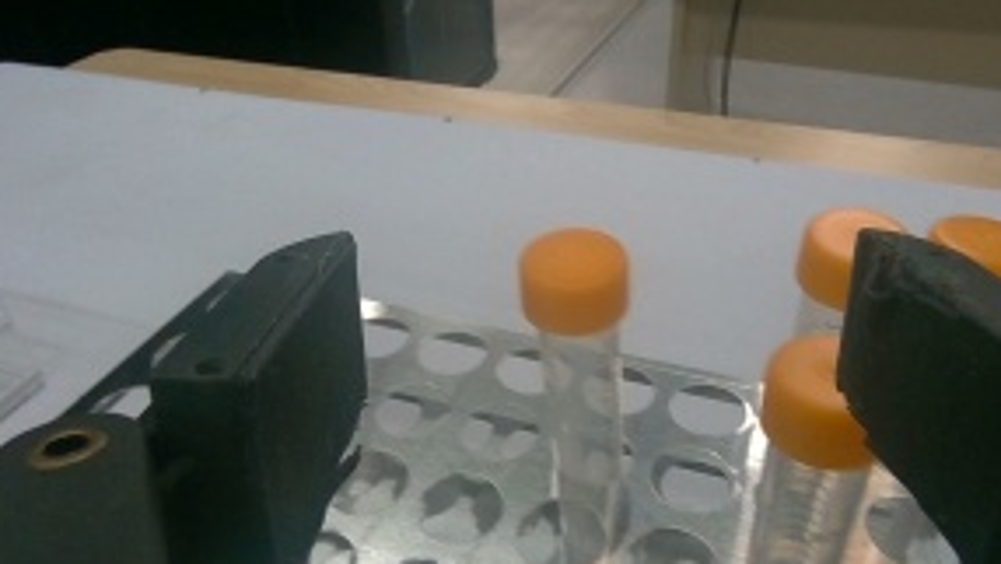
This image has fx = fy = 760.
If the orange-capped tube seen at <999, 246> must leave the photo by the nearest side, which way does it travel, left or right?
right

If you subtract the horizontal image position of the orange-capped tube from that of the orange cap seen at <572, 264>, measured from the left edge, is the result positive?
no

